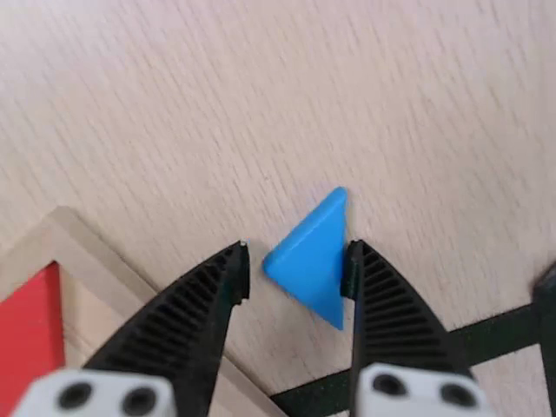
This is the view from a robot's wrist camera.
<question>Is the gap between the camera and the wooden tray at pixel x=82, y=241 smaller than 9 cm?
A: No
B: Yes</question>
<answer>A</answer>
<question>Estimate how far from the lens the red triangle at pixel x=31, y=327 is.
A: 20 cm
B: 8 cm
C: 12 cm
D: 5 cm</question>
<answer>C</answer>
<question>Please determine how far apart the wooden tray at pixel x=82, y=241 and the light blue triangle at pixel x=311, y=256 are.
A: 7 cm
B: 13 cm
C: 48 cm
D: 25 cm</question>
<answer>A</answer>
<question>What is the range offset of pixel x=199, y=205 behind pixel x=413, y=321?
A: 4 cm
B: 3 cm</question>
<answer>B</answer>
<question>What's the camera depth reading for the light blue triangle at pixel x=311, y=256?
A: 12 cm
B: 3 cm
C: 6 cm
D: 27 cm</question>
<answer>A</answer>
<question>Please tell me the depth of pixel x=394, y=279 as seen from the camera.
A: 21 cm
B: 11 cm
C: 40 cm
D: 6 cm</question>
<answer>B</answer>
<question>Is it pixel x=294, y=26 or pixel x=82, y=343 that's farther from the camera?
A: pixel x=82, y=343
B: pixel x=294, y=26</question>
<answer>A</answer>
<question>distance the red triangle at pixel x=31, y=327 and pixel x=199, y=205
A: 3 cm
B: 7 cm
C: 14 cm</question>
<answer>B</answer>
